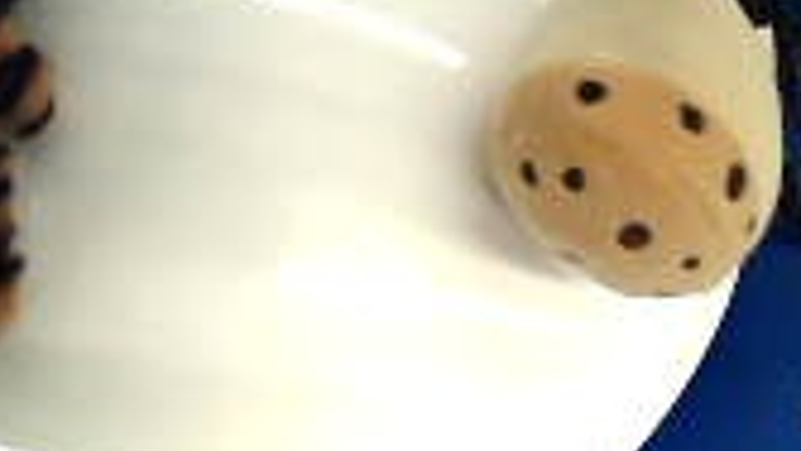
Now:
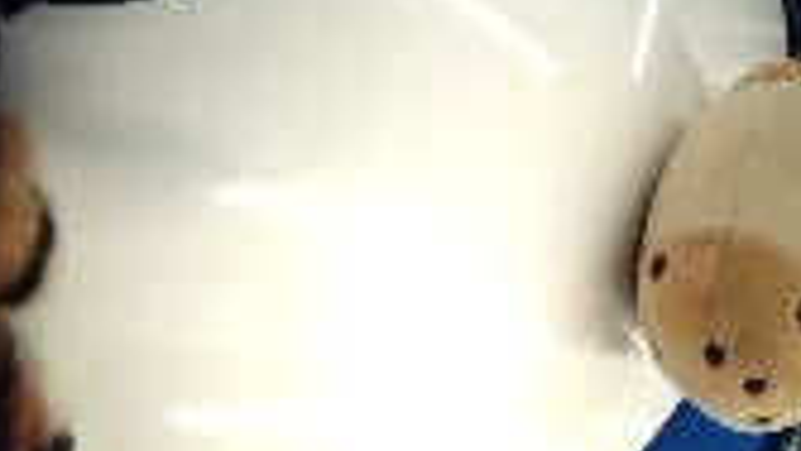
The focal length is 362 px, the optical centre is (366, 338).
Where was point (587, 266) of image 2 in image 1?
[419, 161]
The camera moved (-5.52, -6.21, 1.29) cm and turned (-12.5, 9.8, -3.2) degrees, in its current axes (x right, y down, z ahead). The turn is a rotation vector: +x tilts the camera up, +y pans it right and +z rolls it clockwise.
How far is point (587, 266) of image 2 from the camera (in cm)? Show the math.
Same point in image 1: (419, 161)
Lens distortion: too large to triangulate
Estimated depth ≈ 8.5 cm
